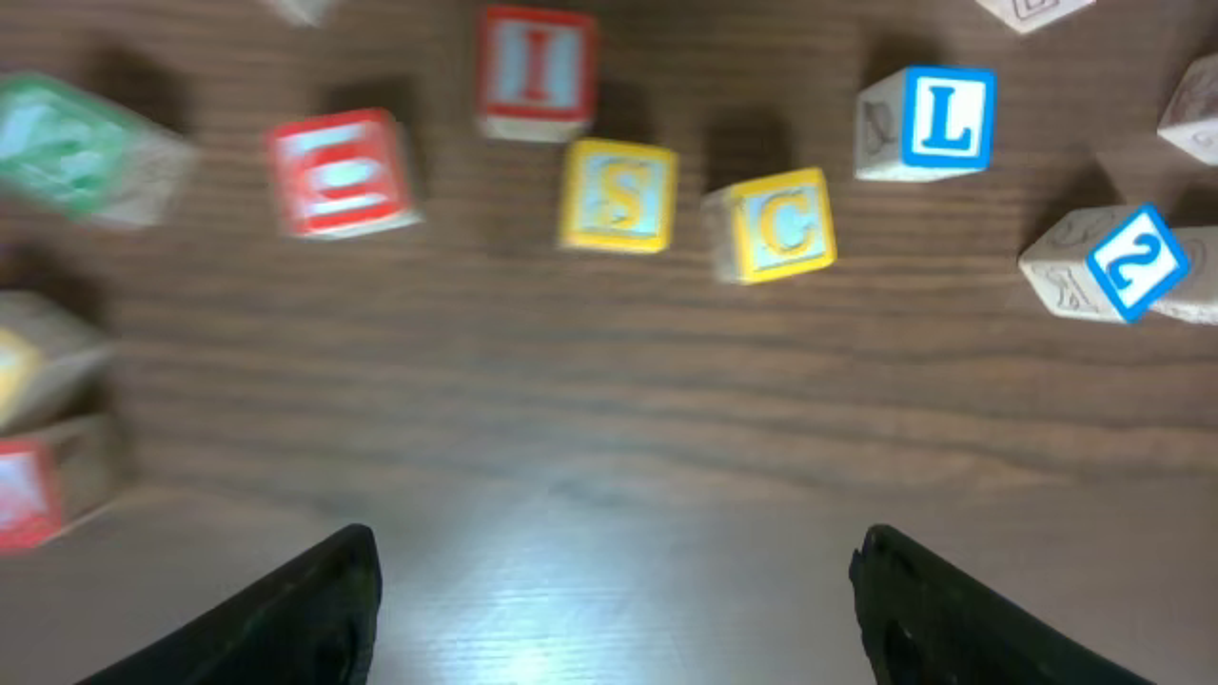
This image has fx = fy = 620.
the plain yellow-faced cube at (x=619, y=196) physical width: 31 millimetres
the plain yellow-faced cube at (x=619, y=196) depth (from camera): 180 millimetres
camera range to the block at (x=923, y=130): 188 millimetres
estimated 3D distance, the block at (x=923, y=130) to the plain yellow-faced cube at (x=619, y=196): 97 millimetres
